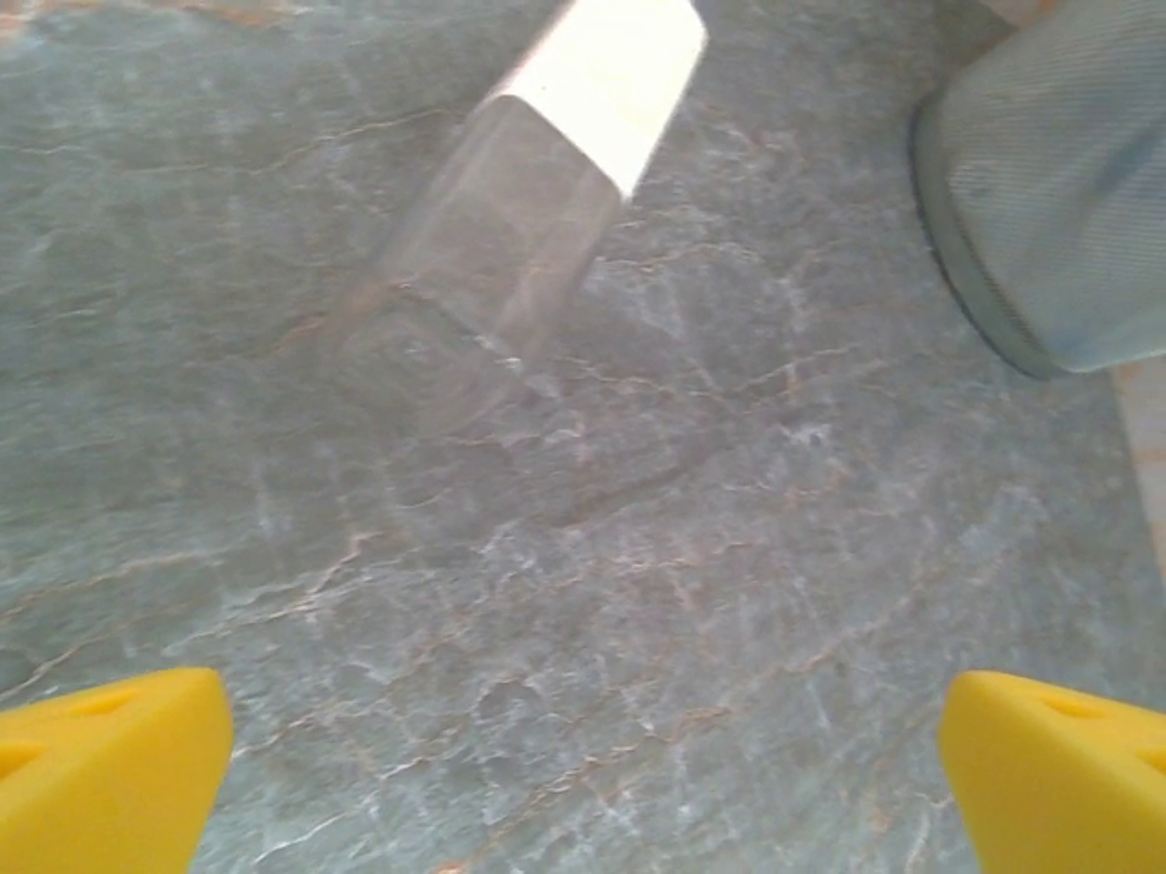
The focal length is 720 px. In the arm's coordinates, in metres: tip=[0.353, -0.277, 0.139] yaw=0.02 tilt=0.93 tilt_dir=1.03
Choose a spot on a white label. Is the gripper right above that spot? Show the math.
White label: pixel (609, 68)
Spot straight below the gripper: (321, 678)
Error right in the image ≈ 0.046 m
Error up in the image ≈ 0.168 m
Image right, in the arm's axes = (cos(yaw), sin(yaw)) = (cos(0.02), sin(0.02)) = (1.000, 0.020)
Image up, in the arm's axes = (-sin(yaw), cos(yaw)) = (-0.020, 1.000)
Move = error right · image right + error up · image up = 0.046 · (1.000, 0.020) + 0.168 · (-0.020, 1.000) = (0.043, 0.169) m
Goal = tip + move = (0.353, -0.277) + (0.043, 0.169) = (0.396, -0.108) m
Length of the move = √(0.043² + 0.169²) = 0.174 m
Lined up (within 0.02 m)? 0.174 ≥ 0.02, so no
